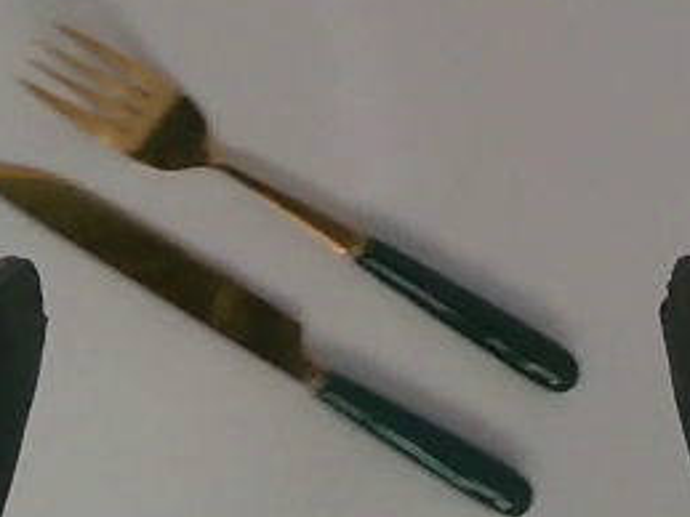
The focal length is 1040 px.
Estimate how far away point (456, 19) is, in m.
0.320
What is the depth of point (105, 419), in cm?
29.6
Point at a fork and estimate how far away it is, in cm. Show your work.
Pixel: (121, 97)
Endpoints: (41, 56), (560, 343)
Size in pixels = √((560 − 41)² + (343 − 56)²) = 593 px
Physical size ≈ 18.1 cm
Depth = focal length × physical size ÷ size in pixels = 1040 × 18.1 ÷ 593 = 31.7 cm
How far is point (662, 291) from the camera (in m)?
0.345
